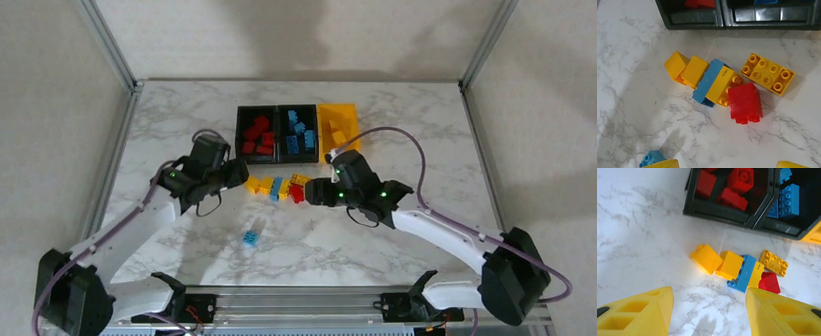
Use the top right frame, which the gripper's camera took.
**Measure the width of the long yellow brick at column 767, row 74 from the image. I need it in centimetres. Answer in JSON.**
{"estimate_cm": 3.2}

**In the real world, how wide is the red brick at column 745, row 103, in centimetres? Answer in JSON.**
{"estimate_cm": 3.9}

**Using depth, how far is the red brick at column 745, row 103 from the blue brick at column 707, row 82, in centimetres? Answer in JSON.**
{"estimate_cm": 6.2}

